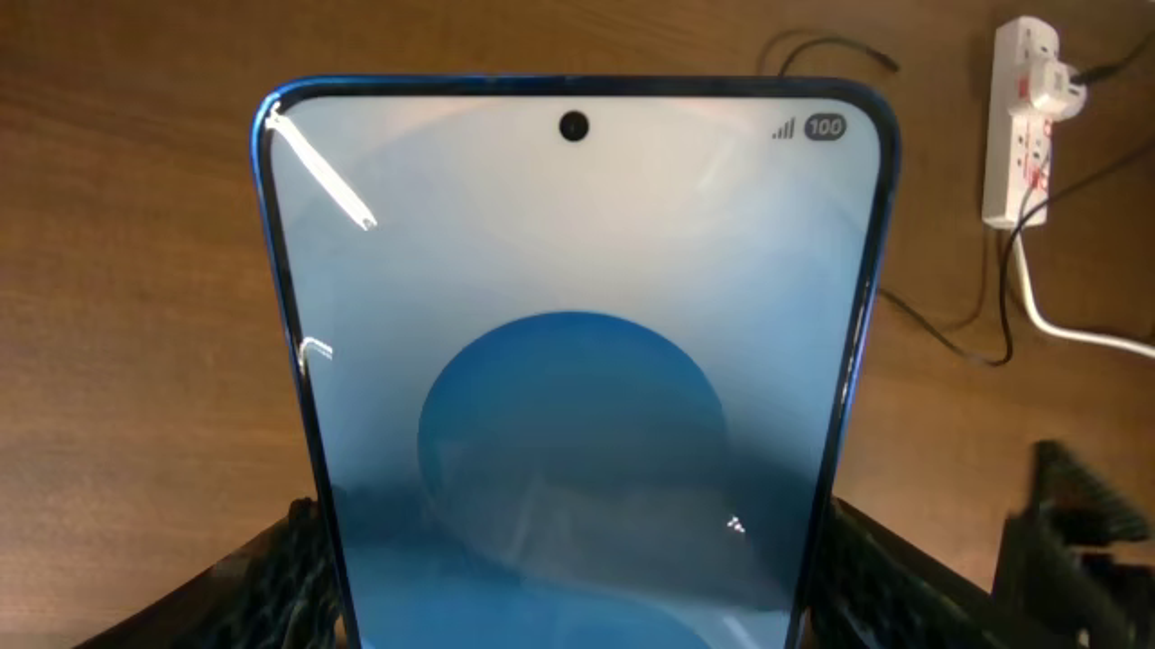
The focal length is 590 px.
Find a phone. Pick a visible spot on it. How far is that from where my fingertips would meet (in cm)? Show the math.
Where the fingertips would meet: pixel (572, 533), depth ≈ 9.5 cm
Phone: pixel (574, 249), depth ≈ 7.3 cm
Ahead = object depth − fingertip depth = 7.3 − 9.5 = -2.2 cm
Right of the fingertips ≈ 0.0 cm
Down from the fingertips ≈ -4.3 cm
Straight-line distance = √(ahead² + right² + down²) = √((-2.2)² + 0.0² + (-4.3)²) = 4.8 cm
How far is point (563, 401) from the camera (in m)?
0.080
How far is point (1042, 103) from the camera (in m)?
0.548
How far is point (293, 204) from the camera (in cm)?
7.0
